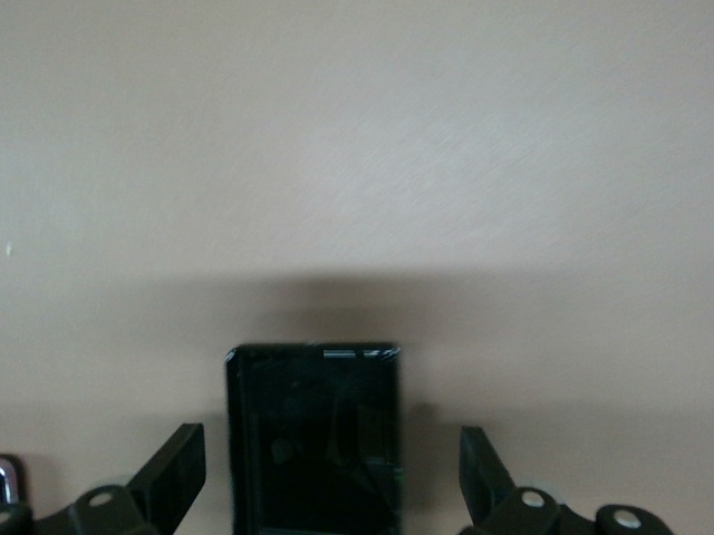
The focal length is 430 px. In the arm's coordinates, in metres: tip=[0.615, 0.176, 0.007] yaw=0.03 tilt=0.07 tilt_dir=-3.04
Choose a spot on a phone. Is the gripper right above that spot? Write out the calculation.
Phone: pixel (316, 459)
Where the gripper would land: (335, 428)
Error right in the picture ≈ -0.007 m
Error up in the picture ≈ -0.014 m
Picture right, in the arm's axes = (cos(yaw), sin(yaw)) = (cos(0.03), sin(0.03)) = (1.000, 0.030)
Picture up, in the arm's axes = (-sin(yaw), cos(yaw)) = (-0.030, 1.000)
Move = error right × picture right + error up × picture up = -0.007 × (1.000, 0.030) + (-0.014) × (-0.030, 1.000) = (-0.007, -0.014) m
Goal = tip + move = (0.615, 0.176) + (-0.007, -0.014) = (0.608, 0.162) m
Distance to move = √((-0.007)² + (-0.014)²) = 0.016 m
Lined up (within 0.02 m)? 0.016 < 0.02, so yes
